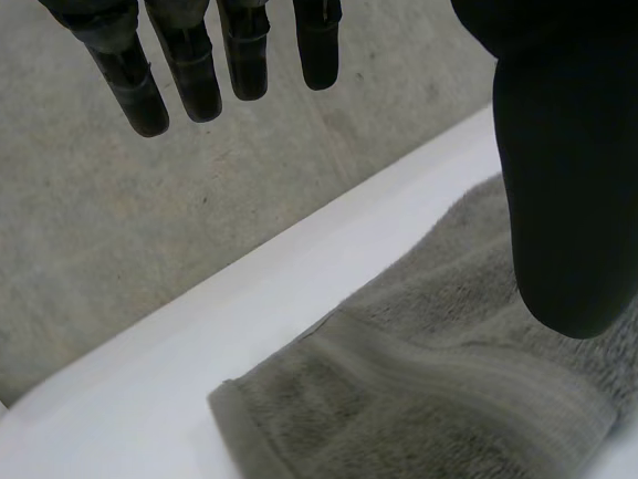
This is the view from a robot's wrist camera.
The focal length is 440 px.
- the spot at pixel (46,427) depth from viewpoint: 0.425 m.
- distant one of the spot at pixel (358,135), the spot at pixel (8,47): The spot at pixel (358,135).
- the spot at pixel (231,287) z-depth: 0.541 m.
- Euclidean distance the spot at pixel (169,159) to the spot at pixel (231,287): 0.210 m.
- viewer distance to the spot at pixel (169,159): 0.610 m.
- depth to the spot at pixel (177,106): 0.604 m.
